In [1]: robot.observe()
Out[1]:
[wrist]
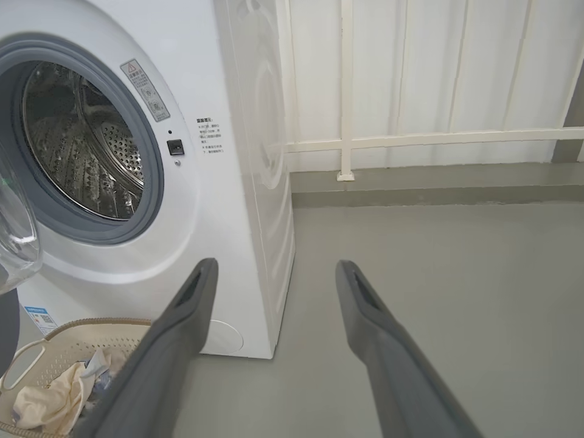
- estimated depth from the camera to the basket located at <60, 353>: 54 cm.
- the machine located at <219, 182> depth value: 41 cm.
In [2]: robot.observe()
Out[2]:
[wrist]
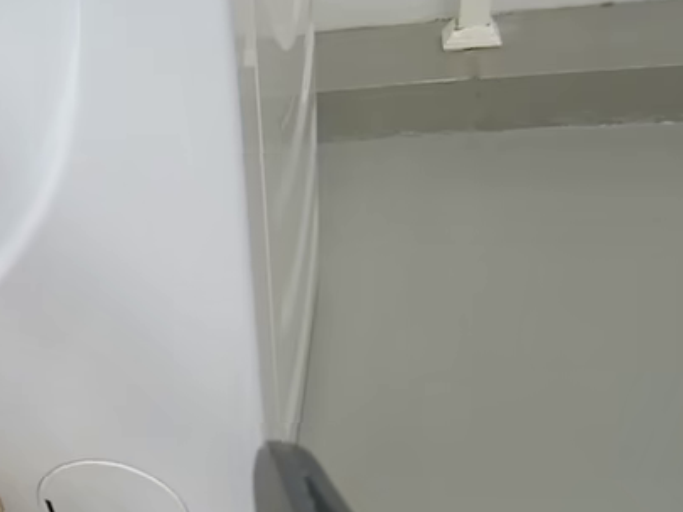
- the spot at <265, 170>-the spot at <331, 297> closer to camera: The spot at <265, 170>.
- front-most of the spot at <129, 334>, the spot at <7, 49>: The spot at <7, 49>.
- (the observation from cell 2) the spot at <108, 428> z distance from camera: 48 cm.
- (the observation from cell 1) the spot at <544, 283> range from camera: 74 cm.
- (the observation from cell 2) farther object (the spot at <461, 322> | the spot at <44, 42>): The spot at <461, 322>.
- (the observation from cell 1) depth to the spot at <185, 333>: 7 cm.
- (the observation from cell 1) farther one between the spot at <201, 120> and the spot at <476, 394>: The spot at <476, 394>.
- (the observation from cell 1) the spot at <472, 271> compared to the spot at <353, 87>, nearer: The spot at <472, 271>.
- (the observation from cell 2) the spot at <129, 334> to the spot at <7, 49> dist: 16 cm.
